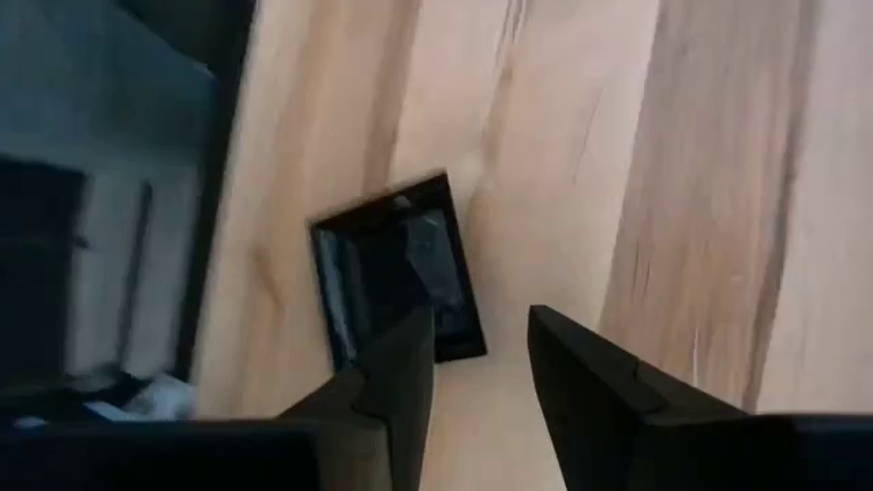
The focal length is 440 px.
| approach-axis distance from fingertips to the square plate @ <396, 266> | 2 inches |
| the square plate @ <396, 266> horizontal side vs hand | left |
